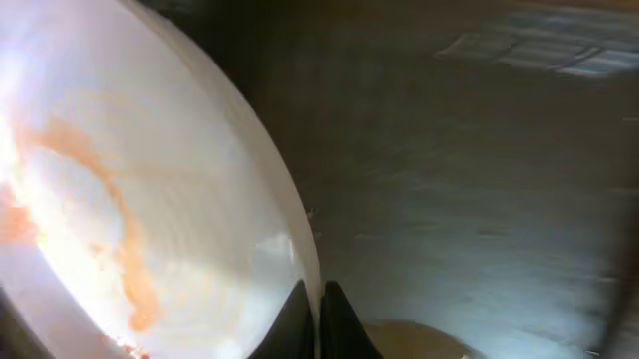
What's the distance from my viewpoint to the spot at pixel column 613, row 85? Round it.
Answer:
16cm.
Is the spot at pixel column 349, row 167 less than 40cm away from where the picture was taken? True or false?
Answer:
True.
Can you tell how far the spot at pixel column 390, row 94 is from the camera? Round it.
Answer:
18cm.
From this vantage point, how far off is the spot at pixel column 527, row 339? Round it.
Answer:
18cm.
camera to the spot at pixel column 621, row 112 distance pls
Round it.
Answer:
16cm.
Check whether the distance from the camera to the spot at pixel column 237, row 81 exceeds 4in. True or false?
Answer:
True.
